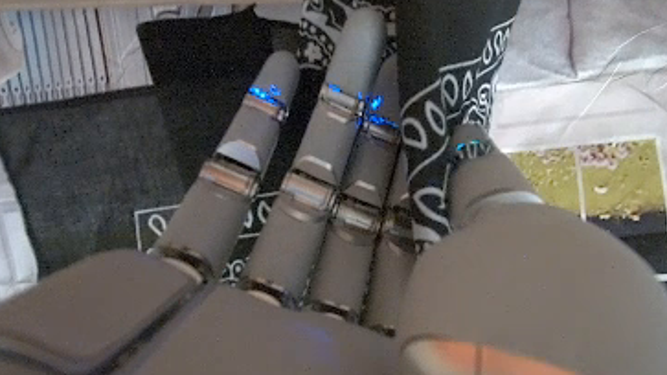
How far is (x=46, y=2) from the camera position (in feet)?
1.474

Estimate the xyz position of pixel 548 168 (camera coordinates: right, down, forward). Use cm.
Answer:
(22.0, -1.8, 39.6)

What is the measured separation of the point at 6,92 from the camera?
0.512m

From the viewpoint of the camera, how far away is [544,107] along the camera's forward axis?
15.80 inches

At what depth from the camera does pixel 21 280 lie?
1.733 feet

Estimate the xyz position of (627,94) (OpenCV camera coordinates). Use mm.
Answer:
(294, -85, 383)

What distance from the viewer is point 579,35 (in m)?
0.395

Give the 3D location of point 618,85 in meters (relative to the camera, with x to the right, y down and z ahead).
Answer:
(0.286, -0.094, 0.386)

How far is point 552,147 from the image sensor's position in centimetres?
39.8

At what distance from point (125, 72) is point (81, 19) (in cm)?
6.9

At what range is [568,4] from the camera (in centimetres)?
39.8

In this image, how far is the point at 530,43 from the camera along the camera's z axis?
40.3 cm

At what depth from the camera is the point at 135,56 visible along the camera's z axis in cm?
48.2
